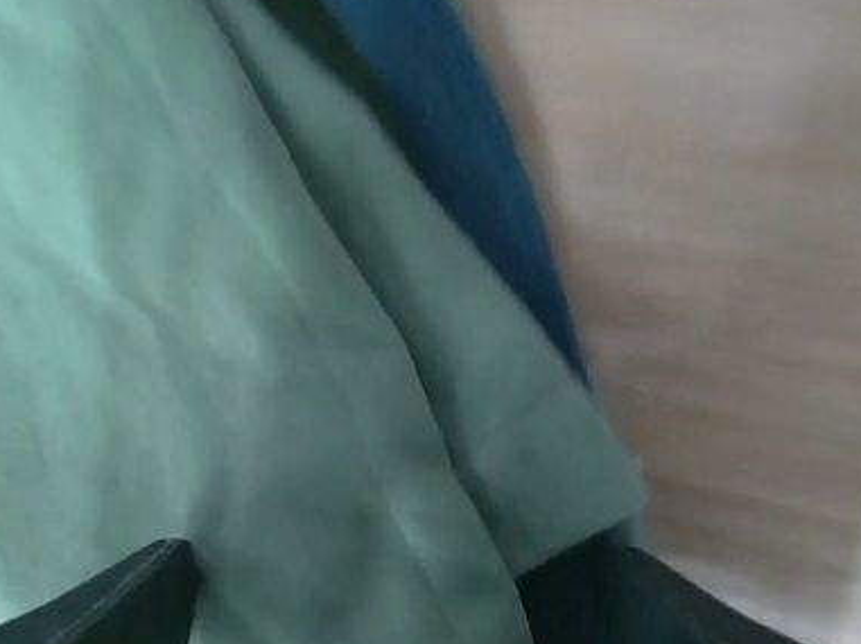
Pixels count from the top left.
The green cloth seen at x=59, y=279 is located 8 cm from the end effector's fingertips.
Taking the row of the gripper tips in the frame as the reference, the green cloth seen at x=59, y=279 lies above it.
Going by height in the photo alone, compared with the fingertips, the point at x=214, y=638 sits lower.
